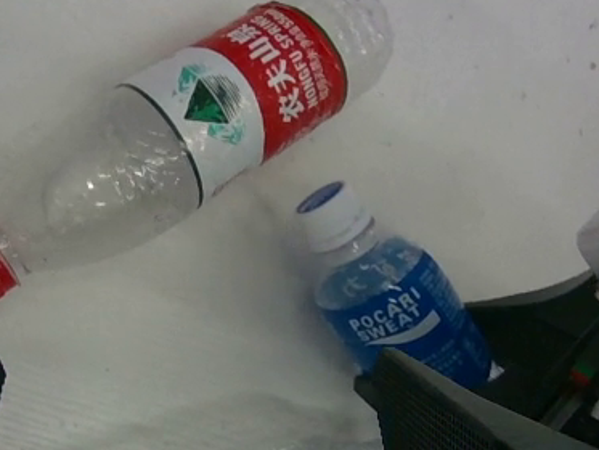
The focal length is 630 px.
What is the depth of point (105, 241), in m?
0.26
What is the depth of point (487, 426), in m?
0.09
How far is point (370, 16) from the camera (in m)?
0.29
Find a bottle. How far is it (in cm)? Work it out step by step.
Location: (222, 105)
Endpoints: (126, 80), (207, 198)
Size in pixels = sqrt((207 - 126)**2 + (198 - 80)**2) = 143 px
Physical size ~ 5.9 cm
Distance = focal length * physical size / size in pixels = 630 * 5.9 / 143 = 26.0 cm
